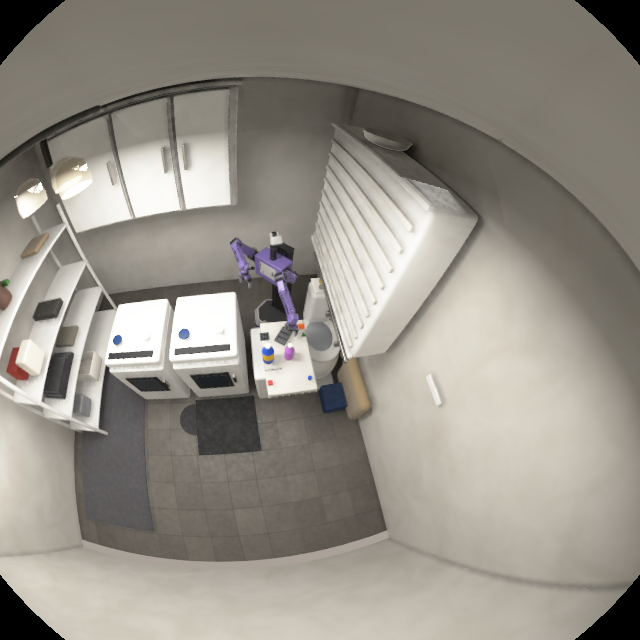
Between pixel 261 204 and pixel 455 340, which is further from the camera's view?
pixel 261 204

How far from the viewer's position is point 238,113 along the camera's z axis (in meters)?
1.646

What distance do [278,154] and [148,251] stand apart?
6.794 ft

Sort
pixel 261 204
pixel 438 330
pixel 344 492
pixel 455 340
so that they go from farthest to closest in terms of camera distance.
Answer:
pixel 261 204
pixel 344 492
pixel 438 330
pixel 455 340

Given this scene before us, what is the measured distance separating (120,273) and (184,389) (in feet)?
6.905

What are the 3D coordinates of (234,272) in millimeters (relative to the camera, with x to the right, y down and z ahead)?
(-1236, -686, 3374)

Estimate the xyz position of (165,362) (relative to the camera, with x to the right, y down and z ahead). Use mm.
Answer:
(-1348, 371, 1839)

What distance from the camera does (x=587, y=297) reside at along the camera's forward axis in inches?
18.05

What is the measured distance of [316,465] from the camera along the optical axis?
2.247 meters

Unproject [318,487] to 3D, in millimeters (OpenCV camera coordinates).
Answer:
(-15, 1705, 2111)

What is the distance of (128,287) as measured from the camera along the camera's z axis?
9.786 ft

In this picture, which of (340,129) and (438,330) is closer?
(438,330)

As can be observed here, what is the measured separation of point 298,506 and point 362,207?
264.9cm

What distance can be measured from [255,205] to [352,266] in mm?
1671

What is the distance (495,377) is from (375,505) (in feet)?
6.781

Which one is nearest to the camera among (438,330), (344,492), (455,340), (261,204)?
(455,340)

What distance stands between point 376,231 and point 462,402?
3.369 ft

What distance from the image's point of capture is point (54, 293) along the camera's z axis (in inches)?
59.68

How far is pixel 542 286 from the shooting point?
0.642 m

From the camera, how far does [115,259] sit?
251.5cm

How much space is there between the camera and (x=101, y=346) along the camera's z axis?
2246 millimetres

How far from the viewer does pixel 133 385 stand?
1.875 m
